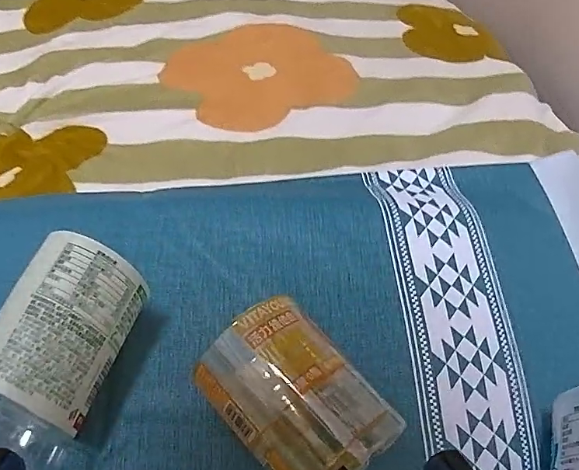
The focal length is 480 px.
Query: pixel <217, 417> vs pixel <354, 73>, which is further away
Result: pixel <354, 73>
Query: Which is the closer of the two, pixel <36, 51> or pixel <322, 217>?
Result: pixel <322, 217>
Query: Tell me which of pixel <44, 161> and pixel <26, 207> sits nearer to the lens.
Result: pixel <26, 207>
